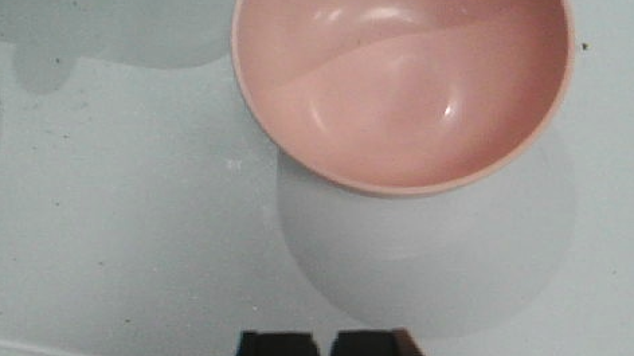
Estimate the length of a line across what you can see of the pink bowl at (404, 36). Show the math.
Actual size ≈ 13.7 cm
Opposite edges: (233, 45), (572, 45)
Size in the image = 572 − 233 = 339 px
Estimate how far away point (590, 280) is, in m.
0.292
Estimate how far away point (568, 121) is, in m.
0.314
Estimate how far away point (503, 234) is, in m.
0.299
